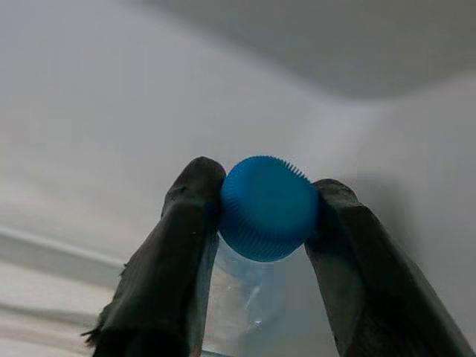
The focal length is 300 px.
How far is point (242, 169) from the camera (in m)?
0.09
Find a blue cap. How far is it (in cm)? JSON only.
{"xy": [270, 202], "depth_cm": 8.2}
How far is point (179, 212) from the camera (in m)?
0.07
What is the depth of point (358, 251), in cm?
6.3
